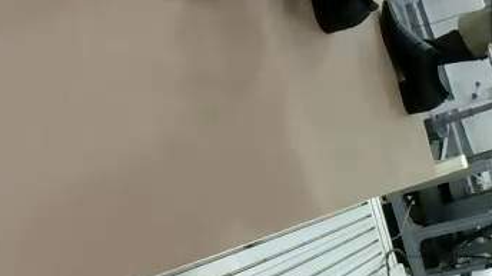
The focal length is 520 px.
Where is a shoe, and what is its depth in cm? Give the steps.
Location: (415, 57)
Opposite edges: (392, 60), (433, 47)
Span in the image = √((433 − 392)² + (60 − 47)²) = 43 px
Actual span ≈ 9.6 cm
Distance = focal length × actual span / span in the image = 520 × 9.6 / 43 = 116.1 cm
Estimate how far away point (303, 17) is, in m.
0.833
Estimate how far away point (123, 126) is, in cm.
47.7
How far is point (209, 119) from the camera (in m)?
0.584
